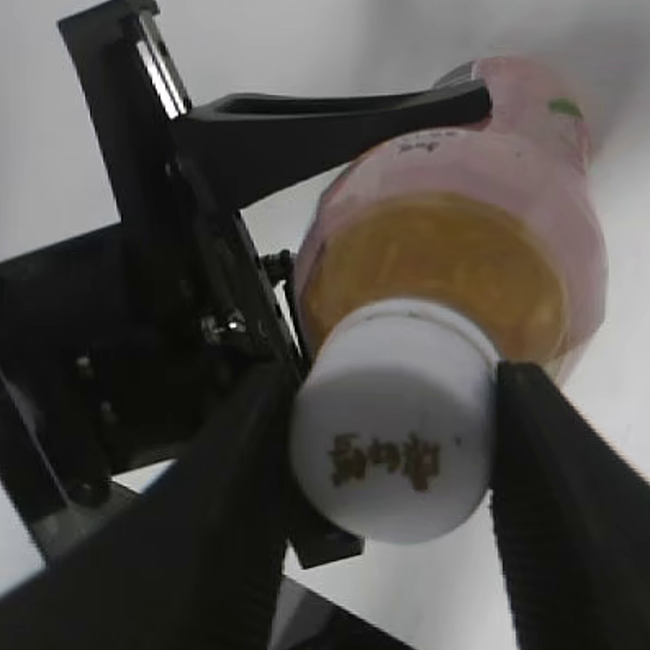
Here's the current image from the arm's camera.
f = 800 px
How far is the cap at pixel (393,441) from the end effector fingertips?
That's about 16 mm.
